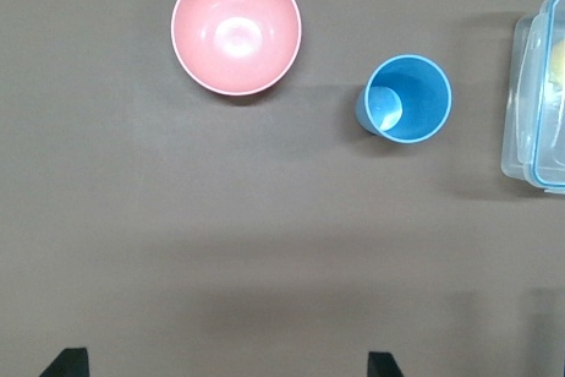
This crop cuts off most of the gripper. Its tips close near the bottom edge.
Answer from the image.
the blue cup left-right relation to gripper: right
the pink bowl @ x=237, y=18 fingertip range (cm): 44.1
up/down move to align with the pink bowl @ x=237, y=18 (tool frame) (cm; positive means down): -20.6
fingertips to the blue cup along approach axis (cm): 39.5
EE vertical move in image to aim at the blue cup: up
